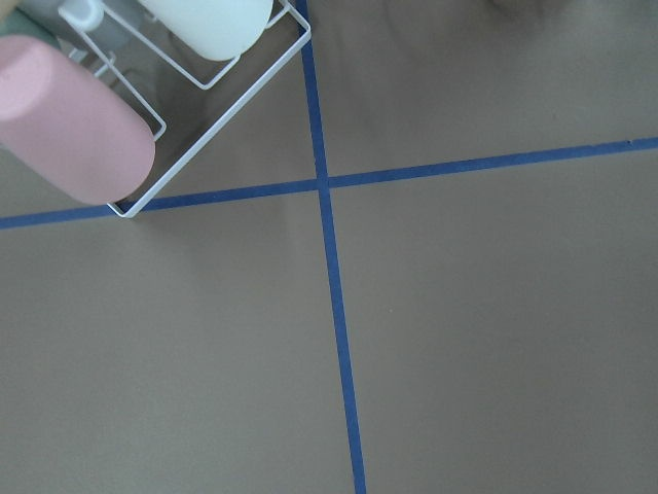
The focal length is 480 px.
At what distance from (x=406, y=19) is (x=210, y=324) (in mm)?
315

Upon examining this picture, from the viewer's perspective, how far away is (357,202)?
1.360 feet

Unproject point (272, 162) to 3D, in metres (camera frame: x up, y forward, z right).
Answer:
(0.076, 0.416, -0.049)

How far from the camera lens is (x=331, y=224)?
0.415 metres

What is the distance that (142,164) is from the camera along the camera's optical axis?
344 millimetres

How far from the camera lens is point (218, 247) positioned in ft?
1.367

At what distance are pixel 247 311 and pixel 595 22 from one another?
391 millimetres

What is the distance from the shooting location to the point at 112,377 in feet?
1.372

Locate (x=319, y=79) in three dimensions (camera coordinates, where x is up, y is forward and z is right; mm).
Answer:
(147, 415, -9)

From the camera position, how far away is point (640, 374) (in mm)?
410

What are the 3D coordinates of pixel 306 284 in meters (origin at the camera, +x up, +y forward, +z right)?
(-0.030, 0.416, -0.020)

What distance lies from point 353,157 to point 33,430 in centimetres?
36.9

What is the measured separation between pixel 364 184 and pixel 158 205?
18.0cm

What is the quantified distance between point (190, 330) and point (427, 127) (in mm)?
271

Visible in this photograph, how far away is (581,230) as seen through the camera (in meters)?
0.411

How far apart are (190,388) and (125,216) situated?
0.522ft

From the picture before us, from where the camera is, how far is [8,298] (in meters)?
0.419

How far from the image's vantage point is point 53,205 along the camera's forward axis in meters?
0.419
